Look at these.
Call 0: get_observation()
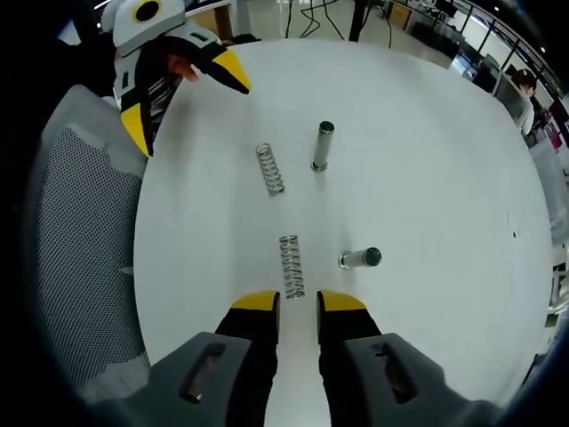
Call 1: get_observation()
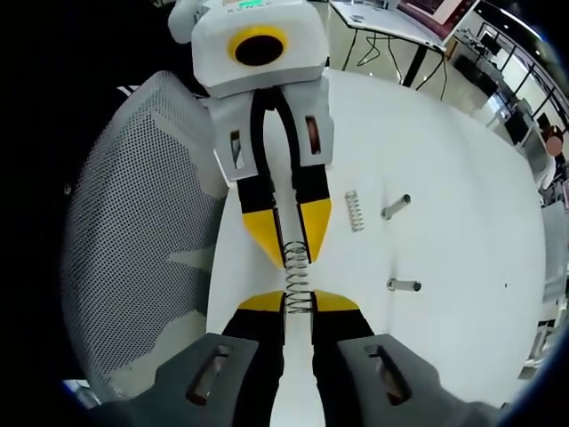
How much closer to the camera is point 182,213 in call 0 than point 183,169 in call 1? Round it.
4 centimetres.

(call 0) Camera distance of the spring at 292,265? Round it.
Approximately 15 centimetres.

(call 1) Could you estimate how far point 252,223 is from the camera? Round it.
Approximately 12 centimetres.

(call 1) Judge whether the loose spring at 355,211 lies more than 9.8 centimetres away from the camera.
Yes.

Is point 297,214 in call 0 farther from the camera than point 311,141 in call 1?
Yes.

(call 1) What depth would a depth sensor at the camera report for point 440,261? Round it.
Approximately 21 centimetres.

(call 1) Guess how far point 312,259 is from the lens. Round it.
Approximately 13 centimetres.

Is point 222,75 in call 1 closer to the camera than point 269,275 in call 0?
Yes.

